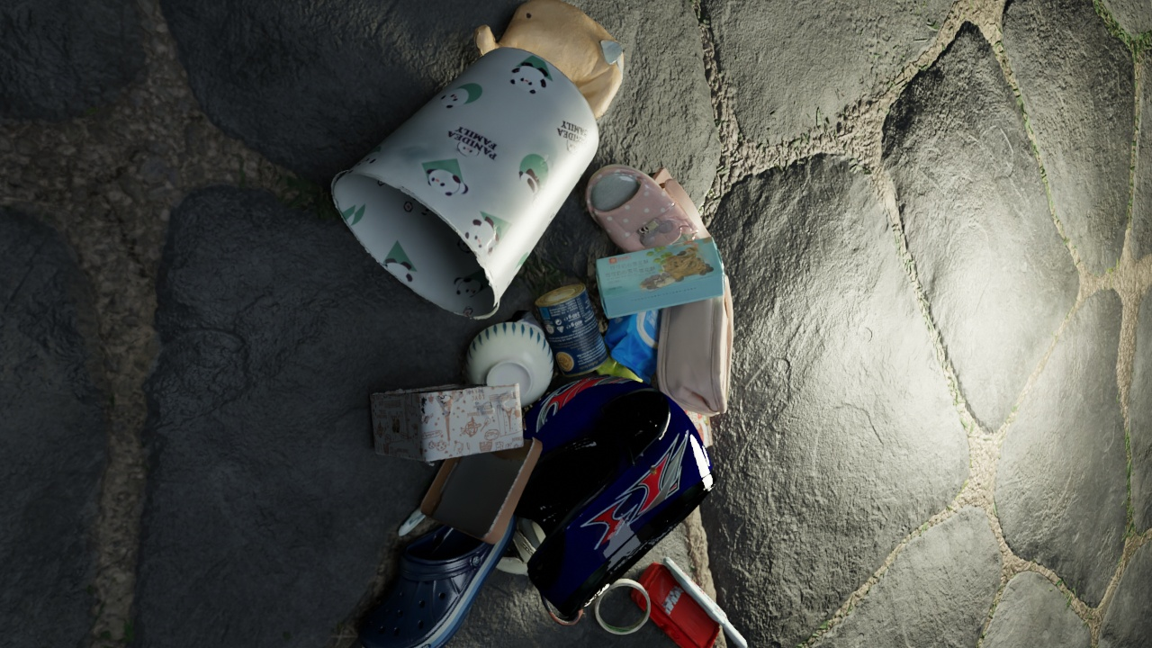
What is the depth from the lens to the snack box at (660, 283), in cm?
116.1
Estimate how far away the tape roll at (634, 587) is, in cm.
125.9
